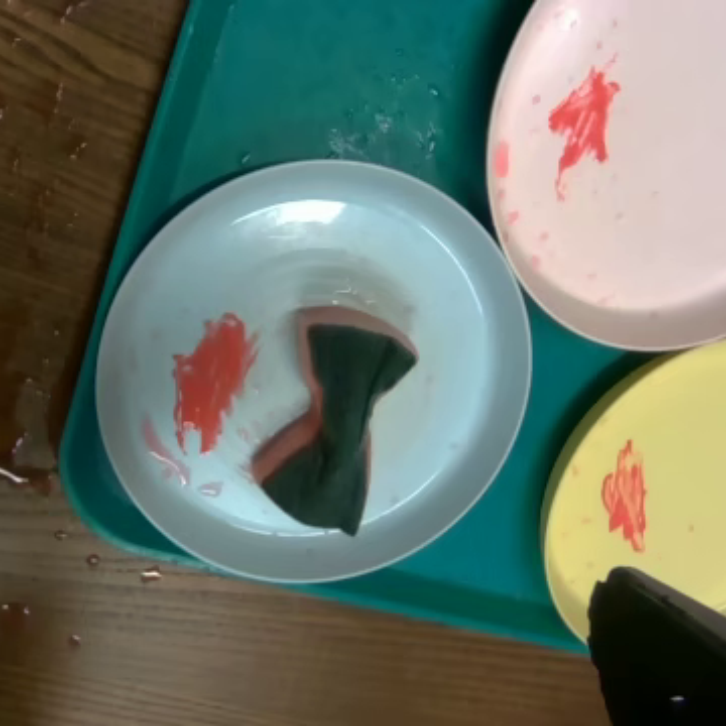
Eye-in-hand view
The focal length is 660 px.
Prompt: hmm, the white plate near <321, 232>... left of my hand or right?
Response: right

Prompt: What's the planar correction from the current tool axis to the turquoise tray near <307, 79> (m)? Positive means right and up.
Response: 0.013, 0.060

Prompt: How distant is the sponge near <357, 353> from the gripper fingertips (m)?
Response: 0.176

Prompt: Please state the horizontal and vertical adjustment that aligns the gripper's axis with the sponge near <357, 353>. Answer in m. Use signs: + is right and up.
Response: 0.033, -0.040

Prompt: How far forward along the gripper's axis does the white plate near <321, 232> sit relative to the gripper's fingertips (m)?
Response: 0.202

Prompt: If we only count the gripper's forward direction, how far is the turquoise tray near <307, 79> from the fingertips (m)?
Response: 0.212

